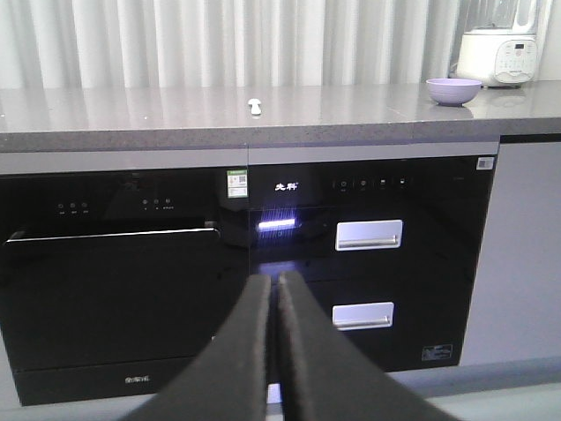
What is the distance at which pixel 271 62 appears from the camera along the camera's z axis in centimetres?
149.4

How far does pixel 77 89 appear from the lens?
4.556ft

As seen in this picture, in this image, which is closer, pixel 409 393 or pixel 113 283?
pixel 409 393

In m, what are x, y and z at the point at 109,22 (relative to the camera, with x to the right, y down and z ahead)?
(-0.562, -0.619, 1.414)

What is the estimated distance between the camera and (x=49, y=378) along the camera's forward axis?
1091 millimetres

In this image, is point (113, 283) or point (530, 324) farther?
point (530, 324)

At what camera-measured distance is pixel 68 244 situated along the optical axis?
956 mm

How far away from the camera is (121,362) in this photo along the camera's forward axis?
1.106m

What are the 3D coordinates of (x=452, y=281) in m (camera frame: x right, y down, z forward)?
(0.446, 0.185, 1.167)

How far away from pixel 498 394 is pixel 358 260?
0.654 metres

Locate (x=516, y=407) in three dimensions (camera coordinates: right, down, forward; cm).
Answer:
(67.0, 55.8, 129.3)

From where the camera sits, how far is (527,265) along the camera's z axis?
3.859 feet

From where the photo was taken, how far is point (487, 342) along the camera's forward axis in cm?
127.2

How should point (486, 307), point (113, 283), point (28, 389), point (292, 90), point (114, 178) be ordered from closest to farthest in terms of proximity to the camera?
1. point (114, 178)
2. point (113, 283)
3. point (28, 389)
4. point (486, 307)
5. point (292, 90)

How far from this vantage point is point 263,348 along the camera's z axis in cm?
8.4

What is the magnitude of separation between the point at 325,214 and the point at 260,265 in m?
0.199

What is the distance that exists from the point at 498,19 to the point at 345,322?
1108mm

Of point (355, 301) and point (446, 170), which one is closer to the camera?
point (446, 170)

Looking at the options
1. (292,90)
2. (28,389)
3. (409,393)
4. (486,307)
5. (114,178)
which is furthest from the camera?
(292,90)

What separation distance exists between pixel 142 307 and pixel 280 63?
0.920m

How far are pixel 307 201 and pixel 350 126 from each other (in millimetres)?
197

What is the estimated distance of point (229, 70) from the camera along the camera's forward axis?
150.6cm

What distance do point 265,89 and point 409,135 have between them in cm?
60.4
